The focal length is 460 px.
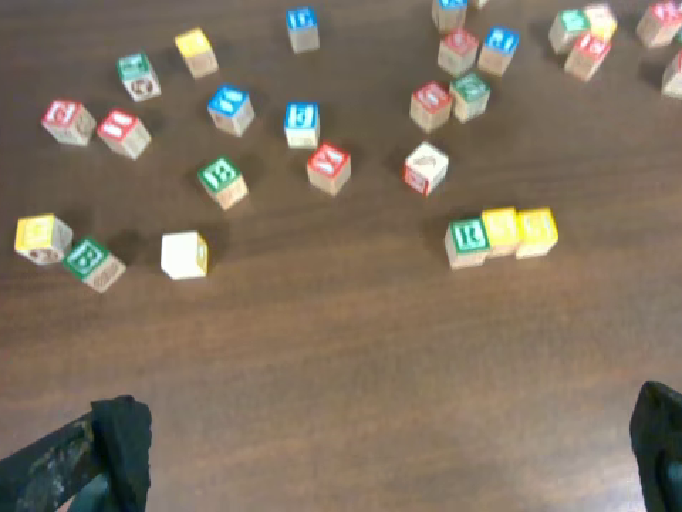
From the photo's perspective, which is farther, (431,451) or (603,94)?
(603,94)

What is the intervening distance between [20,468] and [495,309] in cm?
36.8

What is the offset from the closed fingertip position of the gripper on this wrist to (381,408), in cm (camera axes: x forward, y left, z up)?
(27.1, -2.6, -8.8)

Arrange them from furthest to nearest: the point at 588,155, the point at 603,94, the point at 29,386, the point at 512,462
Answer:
the point at 603,94 > the point at 588,155 > the point at 29,386 > the point at 512,462

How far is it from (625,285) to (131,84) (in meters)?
0.52

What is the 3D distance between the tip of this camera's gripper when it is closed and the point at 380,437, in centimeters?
28.5

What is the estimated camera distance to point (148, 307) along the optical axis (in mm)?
412

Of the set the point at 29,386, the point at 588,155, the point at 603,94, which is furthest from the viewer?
the point at 603,94

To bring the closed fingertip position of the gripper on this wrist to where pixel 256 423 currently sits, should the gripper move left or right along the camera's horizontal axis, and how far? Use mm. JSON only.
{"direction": "left", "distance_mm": 73}

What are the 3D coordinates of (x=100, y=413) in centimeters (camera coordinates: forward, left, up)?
(8.6, 4.3, -2.8)

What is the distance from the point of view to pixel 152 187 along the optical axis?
46.2 cm

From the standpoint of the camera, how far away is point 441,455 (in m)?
0.35

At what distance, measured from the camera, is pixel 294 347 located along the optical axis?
0.39 metres

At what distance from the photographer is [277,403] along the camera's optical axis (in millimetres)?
373

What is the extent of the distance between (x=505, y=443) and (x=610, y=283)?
0.17m

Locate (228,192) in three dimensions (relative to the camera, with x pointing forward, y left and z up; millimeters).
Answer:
(432, 102, 58)

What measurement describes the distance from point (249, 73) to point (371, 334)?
0.32 meters

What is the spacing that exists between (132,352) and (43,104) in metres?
0.30

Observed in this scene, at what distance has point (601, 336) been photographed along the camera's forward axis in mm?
376

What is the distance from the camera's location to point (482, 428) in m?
0.35

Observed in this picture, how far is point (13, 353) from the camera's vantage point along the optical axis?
0.40m

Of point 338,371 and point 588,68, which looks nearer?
point 338,371

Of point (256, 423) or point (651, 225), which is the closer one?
point (256, 423)

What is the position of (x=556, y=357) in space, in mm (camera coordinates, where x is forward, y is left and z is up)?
(372, -180, -85)

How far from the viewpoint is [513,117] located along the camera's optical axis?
18.58 inches

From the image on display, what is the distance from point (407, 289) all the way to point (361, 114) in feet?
0.65

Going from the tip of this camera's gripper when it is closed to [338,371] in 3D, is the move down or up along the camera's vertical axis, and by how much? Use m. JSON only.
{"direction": "down", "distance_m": 0.061}
